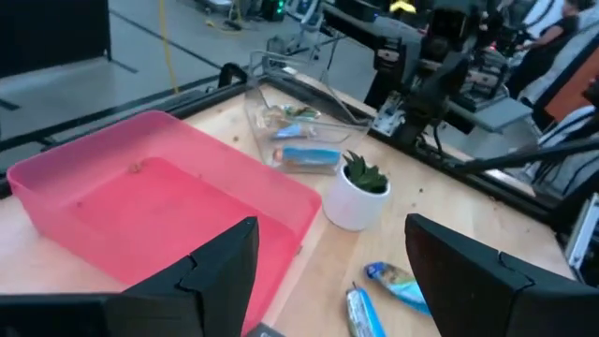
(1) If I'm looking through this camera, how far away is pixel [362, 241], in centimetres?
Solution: around 43.0 centimetres
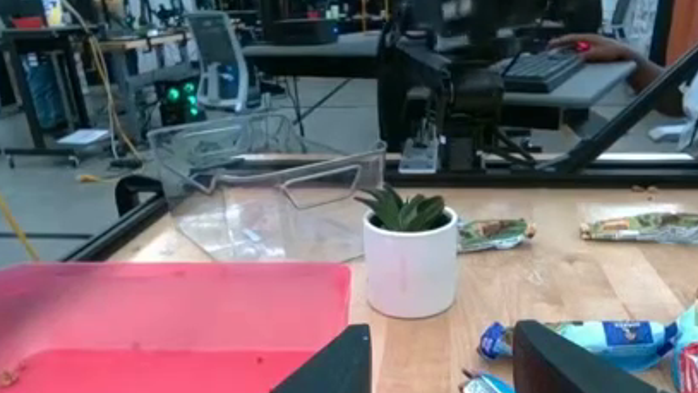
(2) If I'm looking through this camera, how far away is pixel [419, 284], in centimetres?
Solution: around 42.3 centimetres
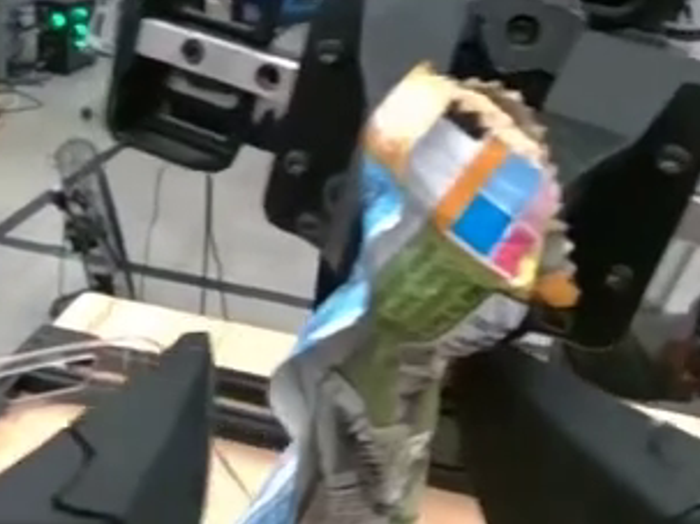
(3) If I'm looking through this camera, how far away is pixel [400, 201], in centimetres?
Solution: around 8.7 centimetres
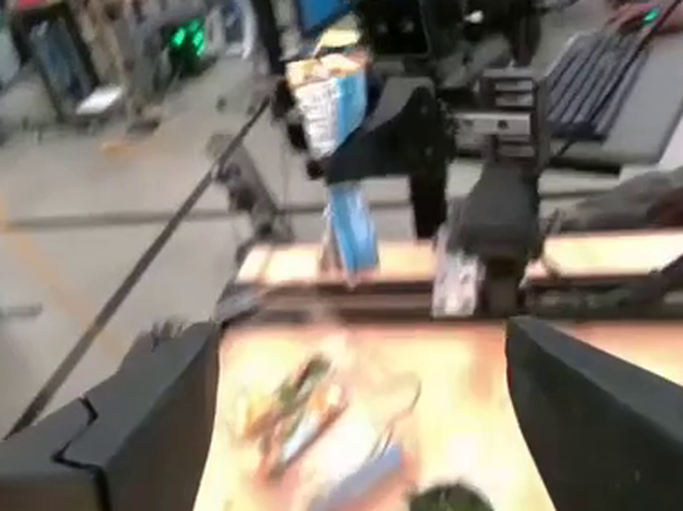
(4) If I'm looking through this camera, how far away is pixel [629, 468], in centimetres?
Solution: around 7.5 centimetres
